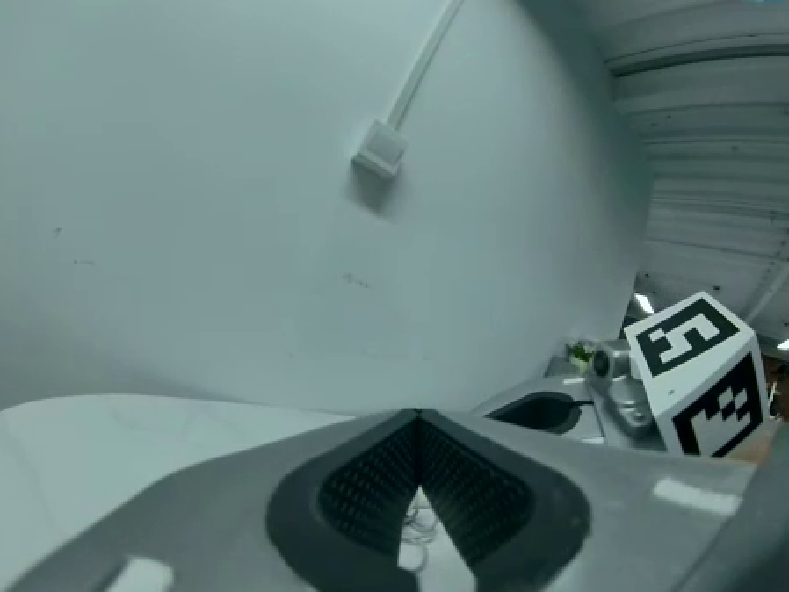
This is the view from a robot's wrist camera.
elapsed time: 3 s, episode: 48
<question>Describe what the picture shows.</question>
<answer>A gripper with dark, textured fingers is in front of a plain white wall and a pale surface, with a white block bearing black-and-white square markers on the right.</answer>
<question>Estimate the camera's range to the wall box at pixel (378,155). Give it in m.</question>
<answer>0.461 meters.</answer>
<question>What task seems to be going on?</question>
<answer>No clear task can be made out, as the gripper's fingers aren't holding anything that can be seen.</answer>
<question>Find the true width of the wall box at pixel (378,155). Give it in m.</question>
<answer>0.078 meters.</answer>
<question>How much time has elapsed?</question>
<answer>3 seconds have elapsed.</answer>
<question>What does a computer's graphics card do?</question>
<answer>It produces the images that are shown on the screen.</answer>
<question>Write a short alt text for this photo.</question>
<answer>Gripper view facing a white wall</answer>
